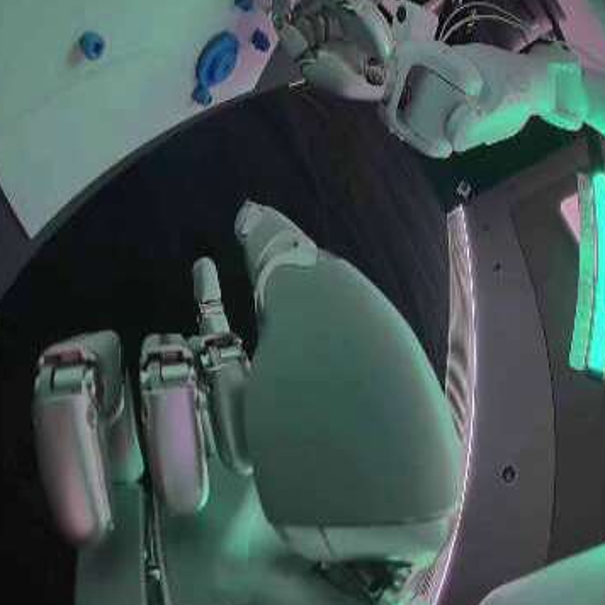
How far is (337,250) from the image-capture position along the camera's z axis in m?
1.000

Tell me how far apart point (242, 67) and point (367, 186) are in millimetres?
1155

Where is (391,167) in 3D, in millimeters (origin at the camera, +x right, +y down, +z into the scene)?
(701, -824, 1597)

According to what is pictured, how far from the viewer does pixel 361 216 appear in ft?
3.846

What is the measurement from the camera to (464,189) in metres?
2.357

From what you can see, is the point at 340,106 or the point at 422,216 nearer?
the point at 340,106

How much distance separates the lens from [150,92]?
0.549 feet

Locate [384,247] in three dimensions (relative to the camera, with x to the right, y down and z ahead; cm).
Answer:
(48.0, -25.5, 128.3)

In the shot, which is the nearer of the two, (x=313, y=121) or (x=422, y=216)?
(x=313, y=121)

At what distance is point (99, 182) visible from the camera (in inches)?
7.36

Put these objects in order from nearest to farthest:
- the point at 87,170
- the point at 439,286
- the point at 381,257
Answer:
the point at 87,170, the point at 381,257, the point at 439,286

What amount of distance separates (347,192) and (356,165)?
0.235m

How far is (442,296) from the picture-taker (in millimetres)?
1840

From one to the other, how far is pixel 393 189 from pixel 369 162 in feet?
0.904

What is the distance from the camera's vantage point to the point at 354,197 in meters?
1.168

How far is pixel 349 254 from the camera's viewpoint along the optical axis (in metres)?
1.051

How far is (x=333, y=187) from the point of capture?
1066 mm

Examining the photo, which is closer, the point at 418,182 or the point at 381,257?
the point at 381,257

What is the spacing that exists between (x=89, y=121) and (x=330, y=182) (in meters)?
1.043

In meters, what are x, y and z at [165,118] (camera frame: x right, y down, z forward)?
(-0.166, -0.192, 0.221)

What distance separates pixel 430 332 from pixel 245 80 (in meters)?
1.693

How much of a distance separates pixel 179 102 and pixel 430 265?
6.394 ft

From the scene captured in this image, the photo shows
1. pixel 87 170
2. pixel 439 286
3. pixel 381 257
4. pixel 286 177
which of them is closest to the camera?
pixel 87 170
